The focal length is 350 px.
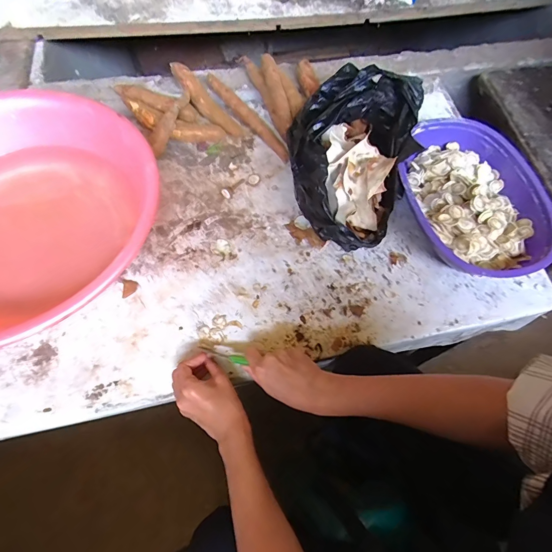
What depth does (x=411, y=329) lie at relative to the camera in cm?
53.1

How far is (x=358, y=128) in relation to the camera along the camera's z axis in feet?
2.20

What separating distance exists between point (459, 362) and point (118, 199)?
109.4cm

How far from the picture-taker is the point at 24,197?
22.93 inches

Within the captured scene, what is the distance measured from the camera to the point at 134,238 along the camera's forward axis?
46.2 cm

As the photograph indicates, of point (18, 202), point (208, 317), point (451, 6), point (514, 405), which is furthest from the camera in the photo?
point (451, 6)

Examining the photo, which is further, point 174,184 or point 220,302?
point 174,184

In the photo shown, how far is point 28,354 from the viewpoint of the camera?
499mm

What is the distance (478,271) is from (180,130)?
0.56 meters

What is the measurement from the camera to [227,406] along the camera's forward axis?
0.42 m

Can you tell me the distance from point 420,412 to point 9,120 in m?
0.72

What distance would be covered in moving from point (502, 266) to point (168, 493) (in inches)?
39.94

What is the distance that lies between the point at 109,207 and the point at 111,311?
18.6cm

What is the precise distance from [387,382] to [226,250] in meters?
0.33

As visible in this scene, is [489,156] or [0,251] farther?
[489,156]

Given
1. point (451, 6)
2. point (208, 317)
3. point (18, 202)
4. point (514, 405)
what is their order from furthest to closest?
point (451, 6)
point (18, 202)
point (208, 317)
point (514, 405)

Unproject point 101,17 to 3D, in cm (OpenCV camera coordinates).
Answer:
(-36.8, -54.6, 73.3)

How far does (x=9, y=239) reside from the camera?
564 mm

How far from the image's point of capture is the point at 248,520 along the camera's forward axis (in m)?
0.34

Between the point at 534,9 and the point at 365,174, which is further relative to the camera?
the point at 534,9

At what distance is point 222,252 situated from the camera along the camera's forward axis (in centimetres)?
57.4

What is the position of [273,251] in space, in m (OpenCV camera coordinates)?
(-0.004, -0.041, 0.576)

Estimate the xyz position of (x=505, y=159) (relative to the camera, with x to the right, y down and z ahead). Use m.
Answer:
(0.391, -0.198, 0.592)
